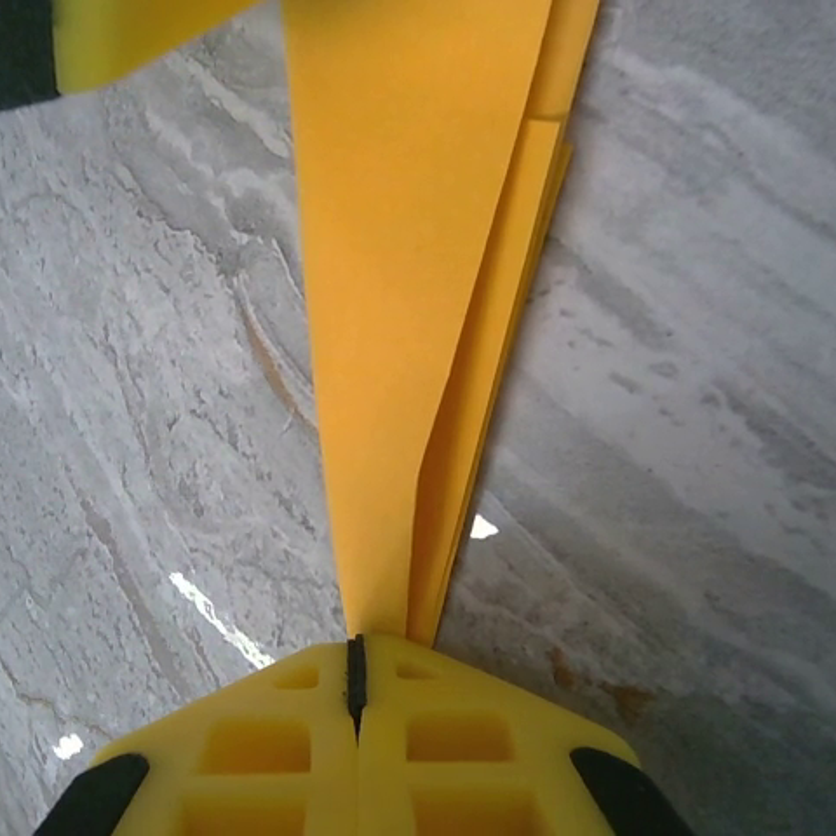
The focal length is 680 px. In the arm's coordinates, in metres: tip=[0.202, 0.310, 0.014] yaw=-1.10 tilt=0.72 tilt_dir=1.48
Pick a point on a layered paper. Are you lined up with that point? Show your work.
Layered paper: pixel (399, 262)
Going straight down, the gripper lands at: (372, 666)
Error right in the image ~ 0.009 m
Error up in the image ~ 0.055 m
Image right, in the arm's axes = (cos(yaw), sin(yaw)) = (cos(-1.10), sin(-1.10)) = (0.454, -0.891)
Image up, in the arm's axes = (-sin(yaw), cos(yaw)) = (0.891, 0.454)
Move = error right * image right + error up * image up = 0.009 * (0.454, -0.891) + 0.055 * (0.891, 0.454) = (0.053, 0.017) m
Goal = tip + move = (0.202, 0.310) + (0.053, 0.017) = (0.255, 0.327) m
Distance to move = sqrt(0.053**2 + 0.017**2) = 0.056 m
Lined up (within 0.02 m)? 0.056 >= 0.02, so no
